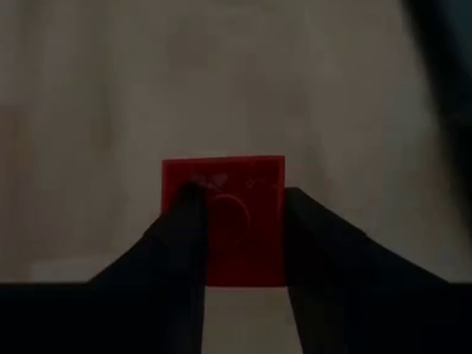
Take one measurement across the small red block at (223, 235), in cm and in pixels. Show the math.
Actual size ≈ 3.1 cm
Opposite edges: (223, 158), (223, 285)
Apparent size = 285 − 158 = 127 px
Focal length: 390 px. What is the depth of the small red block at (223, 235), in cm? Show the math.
Depth = focal length × actual size / apparent size = 390 × 3.1 / 127 = 9.5 cm
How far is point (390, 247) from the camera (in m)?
0.171
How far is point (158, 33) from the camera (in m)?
0.205
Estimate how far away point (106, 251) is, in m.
0.178
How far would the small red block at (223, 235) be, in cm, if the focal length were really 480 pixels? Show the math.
Depth = focal length × actual size / apparent size = 480 × 3.1 / 127 = 11.7 cm
